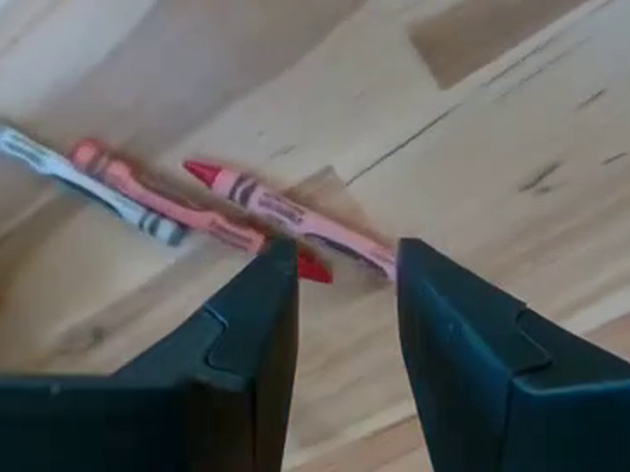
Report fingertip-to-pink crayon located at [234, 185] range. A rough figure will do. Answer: The fingertips are 77 millimeters from the pink crayon located at [234, 185].
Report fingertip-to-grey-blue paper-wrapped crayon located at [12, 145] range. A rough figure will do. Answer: The fingertips are 134 millimeters from the grey-blue paper-wrapped crayon located at [12, 145].
